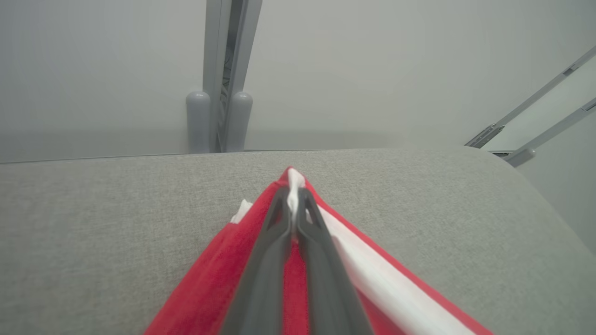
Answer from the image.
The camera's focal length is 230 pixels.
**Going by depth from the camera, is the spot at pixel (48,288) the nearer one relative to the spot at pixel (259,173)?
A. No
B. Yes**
B

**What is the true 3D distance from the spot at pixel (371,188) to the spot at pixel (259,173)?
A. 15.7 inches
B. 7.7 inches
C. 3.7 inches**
C

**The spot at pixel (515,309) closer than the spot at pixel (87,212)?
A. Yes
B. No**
B

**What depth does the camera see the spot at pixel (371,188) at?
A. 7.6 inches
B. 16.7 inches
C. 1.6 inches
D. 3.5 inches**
A

